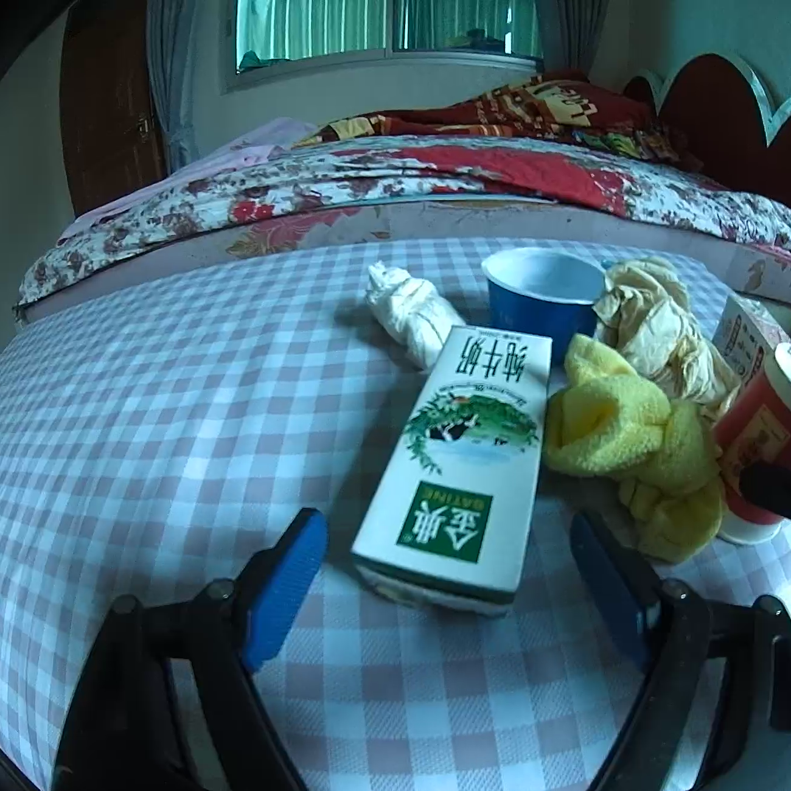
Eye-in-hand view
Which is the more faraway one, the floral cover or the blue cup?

floral cover

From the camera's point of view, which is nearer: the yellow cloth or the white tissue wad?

yellow cloth

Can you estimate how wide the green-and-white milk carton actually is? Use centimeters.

5.2

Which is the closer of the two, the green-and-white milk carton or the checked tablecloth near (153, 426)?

green-and-white milk carton

